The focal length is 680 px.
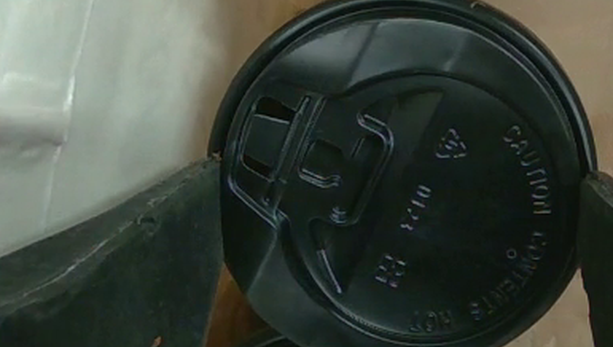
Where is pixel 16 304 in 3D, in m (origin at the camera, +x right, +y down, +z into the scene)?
(-0.031, 0.014, 0.084)

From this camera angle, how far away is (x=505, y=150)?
0.14m

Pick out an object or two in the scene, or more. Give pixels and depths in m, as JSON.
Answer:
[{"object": "takeout coffee", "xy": [402, 172], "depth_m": 0.141}]

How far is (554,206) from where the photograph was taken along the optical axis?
0.14 meters

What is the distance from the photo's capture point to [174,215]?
0.410 ft

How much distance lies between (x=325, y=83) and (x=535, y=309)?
0.213 feet

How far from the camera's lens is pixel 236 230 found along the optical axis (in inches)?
5.81

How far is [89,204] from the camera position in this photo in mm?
157

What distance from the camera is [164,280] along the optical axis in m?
0.12

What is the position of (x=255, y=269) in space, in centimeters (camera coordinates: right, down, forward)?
(-1.0, 2.0, 14.9)

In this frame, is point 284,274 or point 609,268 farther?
point 284,274

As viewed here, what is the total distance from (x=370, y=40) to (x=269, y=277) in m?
0.05

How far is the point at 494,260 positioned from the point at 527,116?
3.1 centimetres

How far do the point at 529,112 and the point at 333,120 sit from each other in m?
0.04

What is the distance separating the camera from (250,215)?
0.15m

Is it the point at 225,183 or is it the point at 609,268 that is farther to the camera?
the point at 225,183

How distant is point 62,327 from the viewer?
91 millimetres
